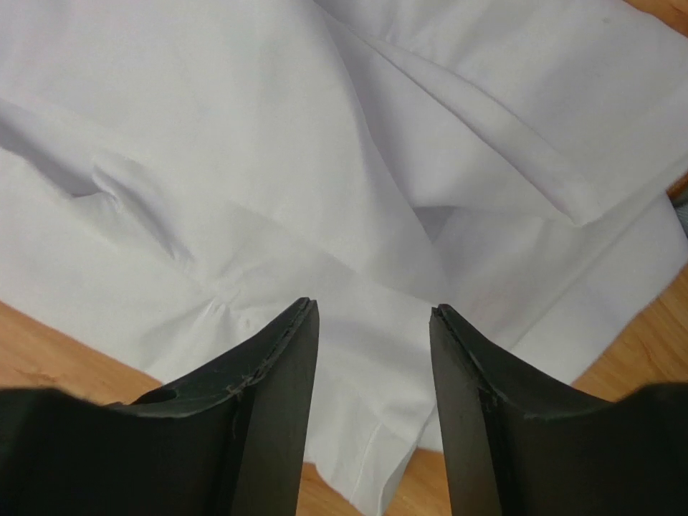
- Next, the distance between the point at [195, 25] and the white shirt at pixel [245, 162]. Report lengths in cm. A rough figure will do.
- It's about 6 cm.
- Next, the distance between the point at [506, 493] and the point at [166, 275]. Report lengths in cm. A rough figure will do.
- It's about 22 cm.
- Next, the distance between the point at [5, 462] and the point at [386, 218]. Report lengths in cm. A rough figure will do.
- It's about 20 cm.
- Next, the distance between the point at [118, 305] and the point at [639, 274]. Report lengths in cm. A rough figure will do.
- It's about 27 cm.
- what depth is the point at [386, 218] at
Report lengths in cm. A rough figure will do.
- Looks like 22 cm.
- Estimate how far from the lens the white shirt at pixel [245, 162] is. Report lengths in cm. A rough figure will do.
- About 22 cm from the camera.
